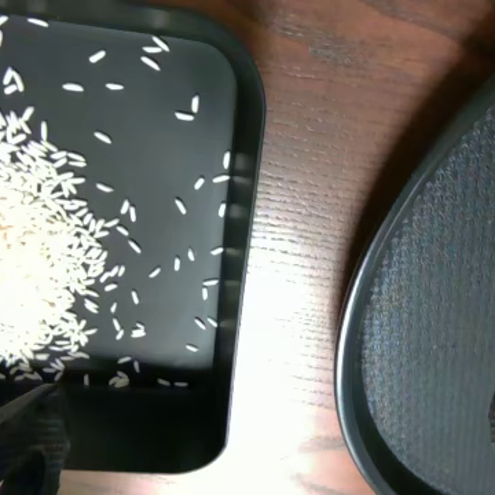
How far is the shallow black bin at pixel (149, 426) from where the fingertips are? -> 14.3 cm.
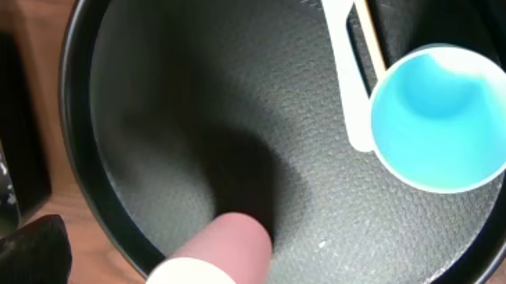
How far is the round tray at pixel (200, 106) from where the fingertips are? -> 27.3 cm.
